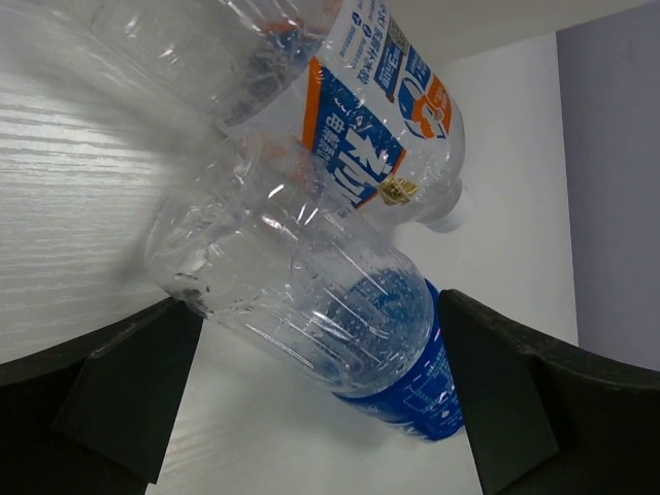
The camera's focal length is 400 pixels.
Query: What is the distance between the camera and the point at column 109, row 201?
Result: Looking through the camera, the point at column 109, row 201 is about 5.2 inches away.
Query: Give me the range from the camera to the blue-label bottle near column 330, row 309.
Result: Relative to the camera, the blue-label bottle near column 330, row 309 sits at a depth of 5.4 inches.
Query: Is the point at column 532, row 457 further away from the camera than the point at column 500, row 207? True or false?
Result: false
Query: Which sits further from the lens, the point at column 130, row 331 or the point at column 451, row 227?
Result: Of the pair the point at column 451, row 227 and the point at column 130, row 331, the one farther out is the point at column 451, row 227.
